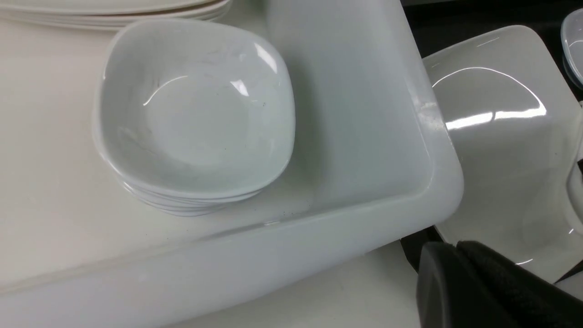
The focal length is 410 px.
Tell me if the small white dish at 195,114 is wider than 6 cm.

yes

